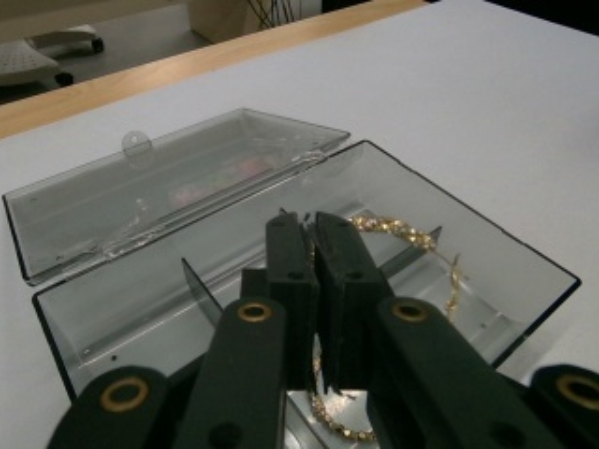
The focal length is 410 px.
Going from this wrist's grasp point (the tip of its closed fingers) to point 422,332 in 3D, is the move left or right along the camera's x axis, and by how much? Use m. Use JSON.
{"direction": "right", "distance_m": 0.020}

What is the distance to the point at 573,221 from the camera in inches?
10.39

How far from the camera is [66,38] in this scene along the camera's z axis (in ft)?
5.474

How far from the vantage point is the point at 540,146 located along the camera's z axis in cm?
32.0

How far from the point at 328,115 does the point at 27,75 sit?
5.210ft

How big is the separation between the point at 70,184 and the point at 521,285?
0.841 ft

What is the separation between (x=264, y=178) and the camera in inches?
7.98

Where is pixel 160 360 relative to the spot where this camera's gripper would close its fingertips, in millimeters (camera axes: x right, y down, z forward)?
(-62, 53, 63)

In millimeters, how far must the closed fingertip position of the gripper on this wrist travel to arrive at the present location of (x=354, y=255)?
28

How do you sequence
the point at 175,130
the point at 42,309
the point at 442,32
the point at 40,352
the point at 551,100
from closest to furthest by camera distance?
the point at 42,309 → the point at 40,352 → the point at 175,130 → the point at 551,100 → the point at 442,32

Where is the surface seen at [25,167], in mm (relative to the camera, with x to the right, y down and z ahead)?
(-190, -40, 265)

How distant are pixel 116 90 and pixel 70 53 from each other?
1719 mm

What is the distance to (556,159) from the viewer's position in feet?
1.012

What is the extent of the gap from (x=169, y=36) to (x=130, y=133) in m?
1.889

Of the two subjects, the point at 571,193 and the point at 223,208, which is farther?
the point at 571,193

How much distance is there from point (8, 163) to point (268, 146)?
18.4cm

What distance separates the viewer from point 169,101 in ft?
1.096

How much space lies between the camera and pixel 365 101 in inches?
13.87

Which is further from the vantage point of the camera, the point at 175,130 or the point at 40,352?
the point at 175,130

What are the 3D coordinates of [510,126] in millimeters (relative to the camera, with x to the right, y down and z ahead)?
(167, -78, 338)

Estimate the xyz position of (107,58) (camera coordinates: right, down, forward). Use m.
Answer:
(-0.842, -0.728, 1.709)

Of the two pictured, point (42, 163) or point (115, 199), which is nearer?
point (115, 199)

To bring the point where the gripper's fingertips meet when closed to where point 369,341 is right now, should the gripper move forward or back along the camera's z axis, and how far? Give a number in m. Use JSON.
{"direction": "back", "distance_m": 0.035}

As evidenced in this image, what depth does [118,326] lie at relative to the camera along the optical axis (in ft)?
0.597

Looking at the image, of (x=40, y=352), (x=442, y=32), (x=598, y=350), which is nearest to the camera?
(x=40, y=352)

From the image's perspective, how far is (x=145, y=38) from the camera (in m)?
1.872

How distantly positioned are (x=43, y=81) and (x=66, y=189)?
1.632 metres
